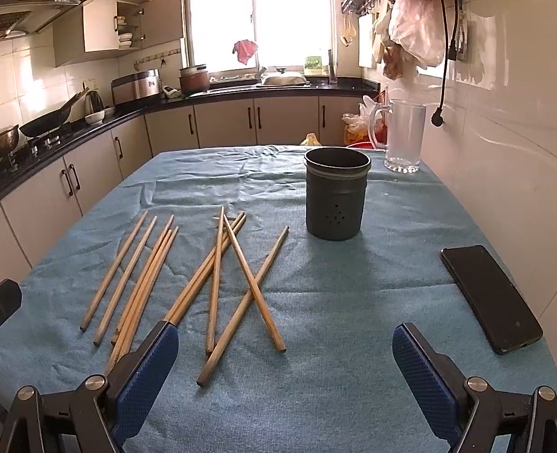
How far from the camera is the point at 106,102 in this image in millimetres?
1754

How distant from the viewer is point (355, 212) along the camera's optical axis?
13.30 inches

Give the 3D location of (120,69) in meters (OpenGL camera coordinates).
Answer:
(-1.356, 1.365, -1.842)

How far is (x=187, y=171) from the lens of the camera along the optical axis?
58.7 cm

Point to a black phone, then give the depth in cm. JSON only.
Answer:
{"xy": [490, 297], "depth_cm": 23.4}

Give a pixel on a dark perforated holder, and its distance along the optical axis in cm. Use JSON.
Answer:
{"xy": [335, 199], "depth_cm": 32.0}

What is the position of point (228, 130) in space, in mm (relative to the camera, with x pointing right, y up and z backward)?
(-298, 577, -1593)

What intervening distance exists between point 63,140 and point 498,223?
1.655m

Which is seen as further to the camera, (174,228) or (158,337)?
(174,228)

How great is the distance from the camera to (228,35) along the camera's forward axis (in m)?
1.795

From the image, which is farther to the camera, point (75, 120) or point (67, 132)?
point (75, 120)

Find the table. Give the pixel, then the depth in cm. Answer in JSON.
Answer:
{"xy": [335, 408], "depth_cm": 17.2}

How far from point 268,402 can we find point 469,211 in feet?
2.078

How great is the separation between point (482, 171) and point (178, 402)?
0.680m

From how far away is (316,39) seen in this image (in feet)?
5.697

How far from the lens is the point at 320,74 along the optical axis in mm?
1830

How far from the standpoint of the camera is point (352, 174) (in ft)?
0.992

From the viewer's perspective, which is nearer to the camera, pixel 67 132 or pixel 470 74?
pixel 470 74

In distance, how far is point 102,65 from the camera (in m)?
1.626

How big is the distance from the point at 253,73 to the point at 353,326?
2.106 m
